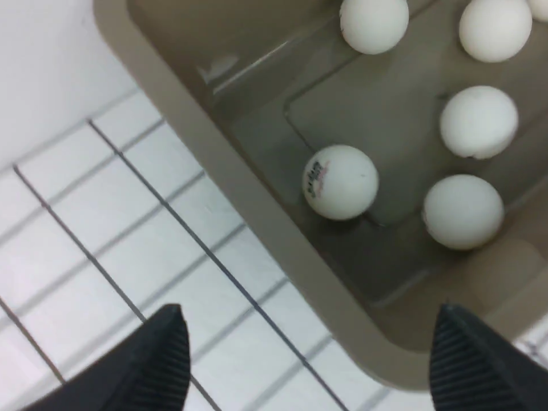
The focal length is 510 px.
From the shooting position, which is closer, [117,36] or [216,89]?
[117,36]

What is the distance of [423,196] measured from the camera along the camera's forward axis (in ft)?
0.942

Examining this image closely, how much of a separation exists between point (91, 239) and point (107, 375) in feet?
0.691

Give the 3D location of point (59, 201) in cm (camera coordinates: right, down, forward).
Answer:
(-11.7, -0.2, 29.0)

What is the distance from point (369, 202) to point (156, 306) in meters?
0.123

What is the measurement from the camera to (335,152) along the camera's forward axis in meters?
0.260

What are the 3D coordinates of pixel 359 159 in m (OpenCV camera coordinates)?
(0.043, -0.023, 0.257)

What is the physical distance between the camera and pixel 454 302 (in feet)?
0.722

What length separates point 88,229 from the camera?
28.5 centimetres

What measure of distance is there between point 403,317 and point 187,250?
0.392ft

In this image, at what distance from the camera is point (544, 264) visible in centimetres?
19.4

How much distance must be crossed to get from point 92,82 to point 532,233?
0.235 meters

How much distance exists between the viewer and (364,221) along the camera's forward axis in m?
0.284

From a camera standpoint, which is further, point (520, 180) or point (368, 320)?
point (520, 180)

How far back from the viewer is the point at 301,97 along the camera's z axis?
305 mm

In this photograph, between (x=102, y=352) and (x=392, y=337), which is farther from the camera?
(x=102, y=352)

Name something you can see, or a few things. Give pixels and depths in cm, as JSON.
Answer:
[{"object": "box wall", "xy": [253, 188], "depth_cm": 19.6}]

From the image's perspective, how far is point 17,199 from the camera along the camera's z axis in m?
0.290
